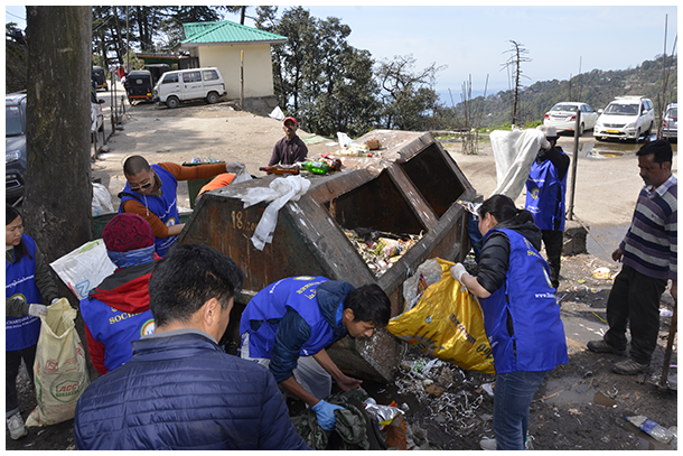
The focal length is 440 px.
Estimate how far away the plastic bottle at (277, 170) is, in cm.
350.9
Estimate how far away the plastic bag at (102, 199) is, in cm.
447.3
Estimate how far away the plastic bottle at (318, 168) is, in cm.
350.2
